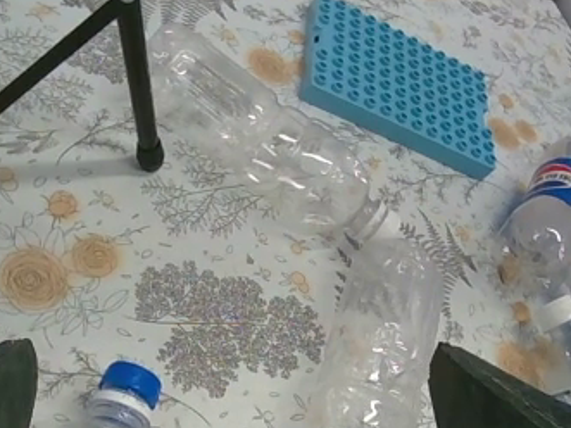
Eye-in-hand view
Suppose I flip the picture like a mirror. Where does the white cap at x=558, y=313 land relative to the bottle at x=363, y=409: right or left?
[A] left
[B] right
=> [A] left
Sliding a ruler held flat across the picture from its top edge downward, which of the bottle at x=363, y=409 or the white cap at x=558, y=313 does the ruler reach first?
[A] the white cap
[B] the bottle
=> [A] the white cap
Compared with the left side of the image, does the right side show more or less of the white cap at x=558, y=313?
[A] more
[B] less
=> [A] more
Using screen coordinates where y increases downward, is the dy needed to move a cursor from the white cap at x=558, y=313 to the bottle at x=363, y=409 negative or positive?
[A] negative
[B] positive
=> [B] positive
